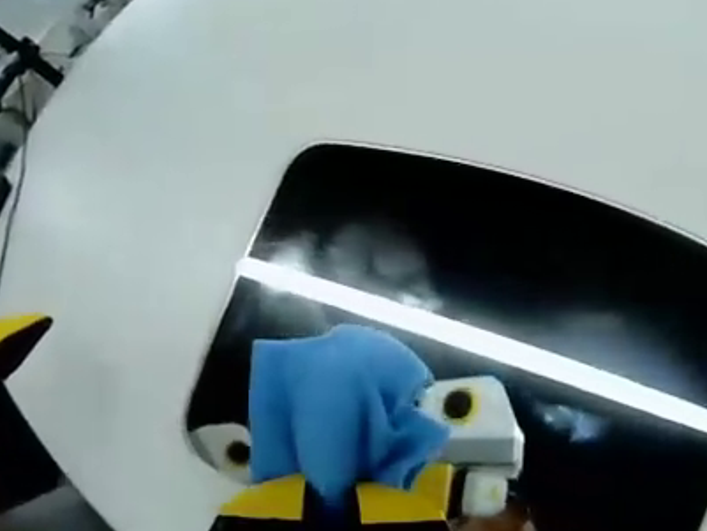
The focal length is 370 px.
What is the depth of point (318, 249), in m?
0.158
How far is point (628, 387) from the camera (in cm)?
9.6
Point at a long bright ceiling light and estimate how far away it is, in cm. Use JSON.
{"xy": [288, 279], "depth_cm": 16.0}
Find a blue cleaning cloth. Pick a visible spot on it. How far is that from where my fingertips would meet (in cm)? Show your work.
Where the fingertips would meet: pixel (342, 464), depth ≈ 12.8 cm
Blue cleaning cloth: pixel (335, 418), depth ≈ 10.1 cm
Ahead = object depth − fingertip depth = 10.1 − 12.8 = -2.7 cm
Right of the fingertips ≈ -0.5 cm
Down from the fingertips ≈ -2.6 cm
Total distance = √(ahead² + right² + down²) = √((-2.7)² + (-0.5)² + (-2.6)²) = 3.8 cm
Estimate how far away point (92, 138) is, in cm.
29.3
